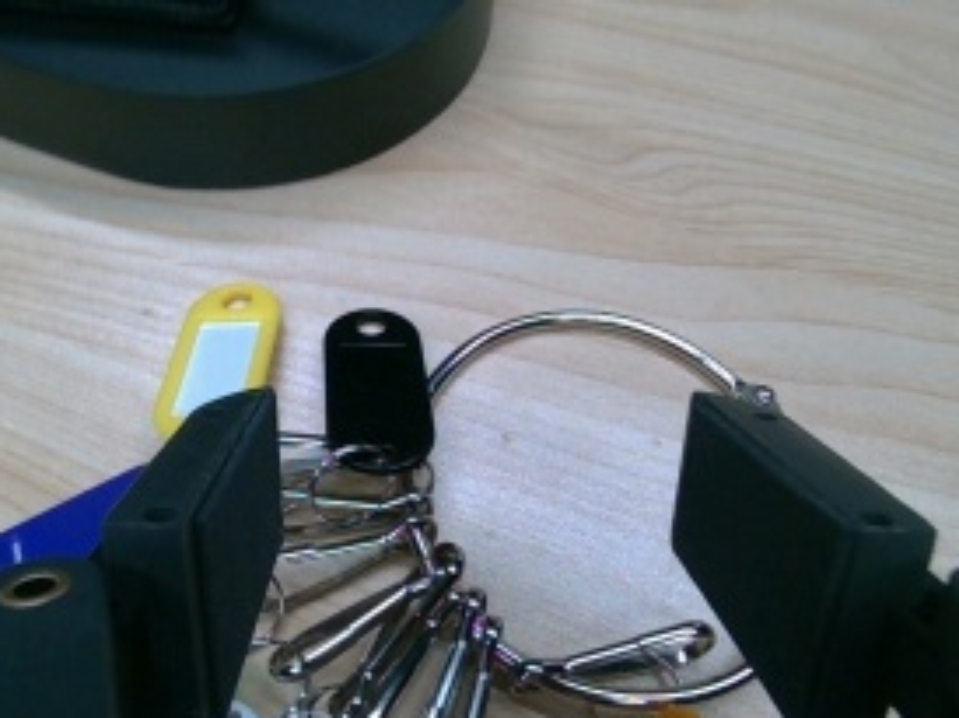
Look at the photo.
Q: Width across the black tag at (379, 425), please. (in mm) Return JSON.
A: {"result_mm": 20}
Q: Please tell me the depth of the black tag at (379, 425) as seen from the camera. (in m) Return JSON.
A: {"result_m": 0.150}
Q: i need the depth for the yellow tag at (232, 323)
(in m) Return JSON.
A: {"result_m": 0.167}
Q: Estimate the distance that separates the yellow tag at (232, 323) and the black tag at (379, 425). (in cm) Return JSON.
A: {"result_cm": 4.3}
